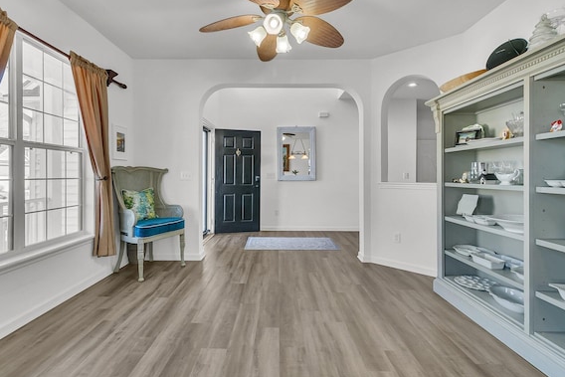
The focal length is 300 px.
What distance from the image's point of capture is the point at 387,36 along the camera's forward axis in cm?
334

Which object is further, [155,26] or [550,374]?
[155,26]

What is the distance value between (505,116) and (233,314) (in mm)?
2744

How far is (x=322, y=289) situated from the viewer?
3.00 metres

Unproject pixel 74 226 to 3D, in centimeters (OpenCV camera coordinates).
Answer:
(-210, 38, 298)

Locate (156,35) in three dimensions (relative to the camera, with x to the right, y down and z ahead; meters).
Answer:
(-1.37, -1.67, 3.23)

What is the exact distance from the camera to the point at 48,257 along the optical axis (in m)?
2.45

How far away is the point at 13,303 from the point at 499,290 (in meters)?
3.71

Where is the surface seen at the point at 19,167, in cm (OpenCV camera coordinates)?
(-199, -16, 221)

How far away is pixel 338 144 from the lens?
20.8 feet

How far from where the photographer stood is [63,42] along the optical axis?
8.66 ft

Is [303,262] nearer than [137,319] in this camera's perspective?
No

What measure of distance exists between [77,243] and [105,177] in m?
0.69

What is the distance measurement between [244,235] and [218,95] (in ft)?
9.39

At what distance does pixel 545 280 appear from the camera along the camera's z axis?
1.92m

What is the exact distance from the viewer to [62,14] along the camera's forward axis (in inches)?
103

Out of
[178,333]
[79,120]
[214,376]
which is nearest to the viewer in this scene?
[214,376]

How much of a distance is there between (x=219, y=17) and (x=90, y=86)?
4.64 feet

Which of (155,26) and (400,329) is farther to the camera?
(155,26)

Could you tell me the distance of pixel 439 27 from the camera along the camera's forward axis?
3164 mm

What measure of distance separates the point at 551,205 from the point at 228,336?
222 centimetres

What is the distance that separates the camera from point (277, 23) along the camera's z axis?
2.17 metres

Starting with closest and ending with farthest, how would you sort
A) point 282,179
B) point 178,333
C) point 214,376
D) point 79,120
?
1. point 214,376
2. point 178,333
3. point 79,120
4. point 282,179
